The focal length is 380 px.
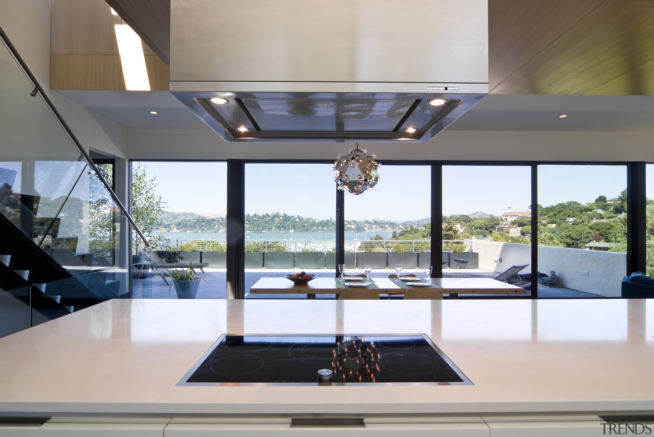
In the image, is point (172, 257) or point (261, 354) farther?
point (172, 257)

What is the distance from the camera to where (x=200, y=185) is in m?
5.93

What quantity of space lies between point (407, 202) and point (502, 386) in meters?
4.96

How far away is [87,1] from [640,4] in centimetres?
466

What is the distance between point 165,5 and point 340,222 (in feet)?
15.1

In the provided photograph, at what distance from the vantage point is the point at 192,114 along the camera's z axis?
5074mm

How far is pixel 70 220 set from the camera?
3.29 meters

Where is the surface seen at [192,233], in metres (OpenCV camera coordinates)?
(-2.13, 0.23, 5.97)

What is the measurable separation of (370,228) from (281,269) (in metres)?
1.49

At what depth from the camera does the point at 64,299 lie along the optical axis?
286cm

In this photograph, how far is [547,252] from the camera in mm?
5906

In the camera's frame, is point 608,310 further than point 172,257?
No

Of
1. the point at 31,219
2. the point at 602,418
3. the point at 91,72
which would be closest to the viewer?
the point at 602,418

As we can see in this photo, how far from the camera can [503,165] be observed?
586 cm

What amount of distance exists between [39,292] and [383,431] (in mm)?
2602

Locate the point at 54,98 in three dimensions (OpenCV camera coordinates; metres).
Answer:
(-2.97, -1.31, 4.12)

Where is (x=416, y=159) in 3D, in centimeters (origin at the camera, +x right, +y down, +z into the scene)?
(138, -91, 580)

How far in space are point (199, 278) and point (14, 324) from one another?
3279 mm

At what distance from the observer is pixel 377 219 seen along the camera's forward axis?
19.1ft

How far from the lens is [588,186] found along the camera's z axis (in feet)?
19.3

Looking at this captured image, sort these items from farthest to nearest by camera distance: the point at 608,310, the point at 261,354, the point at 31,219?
the point at 31,219, the point at 608,310, the point at 261,354

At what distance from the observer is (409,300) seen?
83.7 inches

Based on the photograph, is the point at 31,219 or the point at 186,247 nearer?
the point at 31,219
